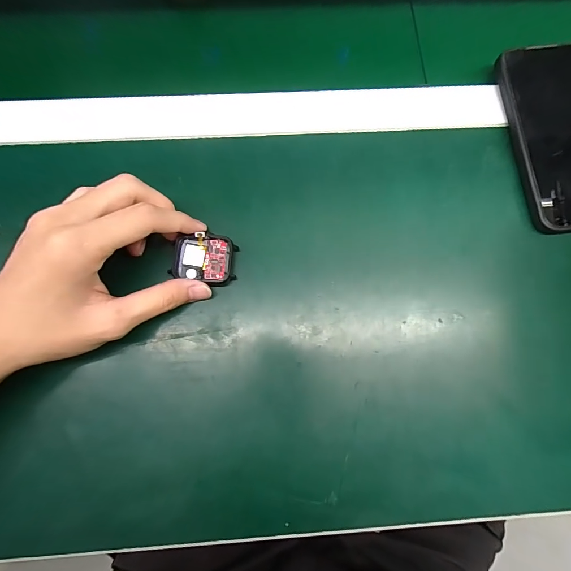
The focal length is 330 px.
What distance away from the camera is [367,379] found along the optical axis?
0.802ft

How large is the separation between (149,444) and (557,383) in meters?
0.300

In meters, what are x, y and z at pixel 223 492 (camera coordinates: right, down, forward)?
(-0.043, 0.142, 0.229)

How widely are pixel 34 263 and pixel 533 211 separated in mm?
347

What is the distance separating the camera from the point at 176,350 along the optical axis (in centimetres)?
24.2

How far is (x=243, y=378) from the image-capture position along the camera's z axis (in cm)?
24.3

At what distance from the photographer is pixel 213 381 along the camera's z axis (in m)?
0.242

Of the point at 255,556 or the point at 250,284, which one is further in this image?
the point at 255,556

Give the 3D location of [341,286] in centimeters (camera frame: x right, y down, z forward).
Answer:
(4.4, 0.1, 25.9)

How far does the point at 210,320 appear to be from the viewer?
0.811 feet

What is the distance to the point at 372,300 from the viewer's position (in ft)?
0.842

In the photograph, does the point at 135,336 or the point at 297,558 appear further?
the point at 297,558

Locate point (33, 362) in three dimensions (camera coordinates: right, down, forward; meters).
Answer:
(-0.165, 0.050, 0.218)

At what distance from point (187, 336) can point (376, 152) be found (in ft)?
0.707

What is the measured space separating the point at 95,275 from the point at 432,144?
27.6cm

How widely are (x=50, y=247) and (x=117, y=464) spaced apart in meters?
0.154

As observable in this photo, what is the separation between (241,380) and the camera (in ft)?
0.797

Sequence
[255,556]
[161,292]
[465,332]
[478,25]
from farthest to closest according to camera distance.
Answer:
[255,556] → [478,25] → [465,332] → [161,292]

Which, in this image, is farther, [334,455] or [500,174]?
[500,174]

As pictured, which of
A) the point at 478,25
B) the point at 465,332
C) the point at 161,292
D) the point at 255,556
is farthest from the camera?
the point at 255,556

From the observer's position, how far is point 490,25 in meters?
0.331

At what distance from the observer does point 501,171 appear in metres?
0.278
